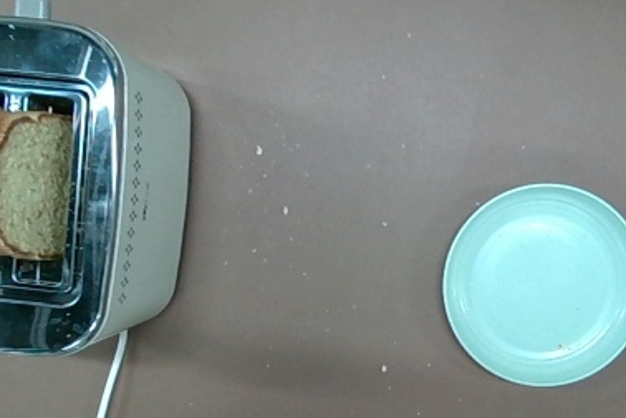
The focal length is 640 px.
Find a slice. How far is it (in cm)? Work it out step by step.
Pixel: (20, 161)
Edge pixels: (17, 257), (23, 113)
Size in the image = √((23 - 17)² + (257 - 113)²) = 144 px
True size ≈ 10.1 cm
Distance = focal length × true size / size in the image = 640 × 10.1 / 144 = 44.9 cm
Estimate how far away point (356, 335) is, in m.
0.65
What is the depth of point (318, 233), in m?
0.65
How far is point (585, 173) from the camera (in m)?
0.64
